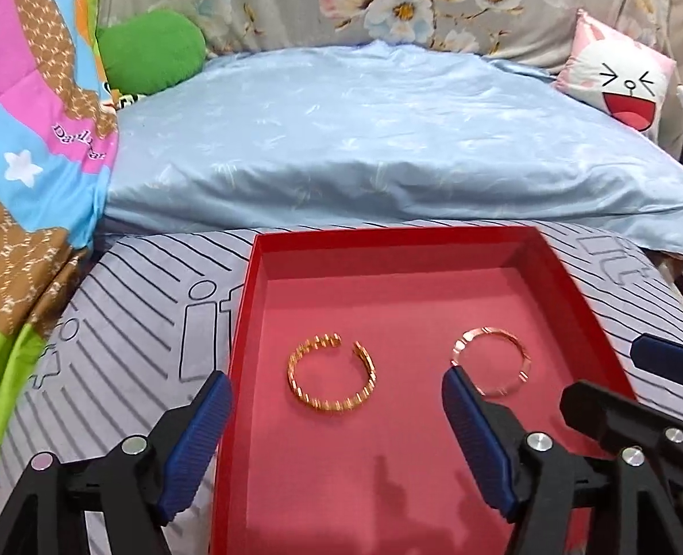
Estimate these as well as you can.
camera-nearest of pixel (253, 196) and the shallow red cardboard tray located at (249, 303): The shallow red cardboard tray located at (249, 303)
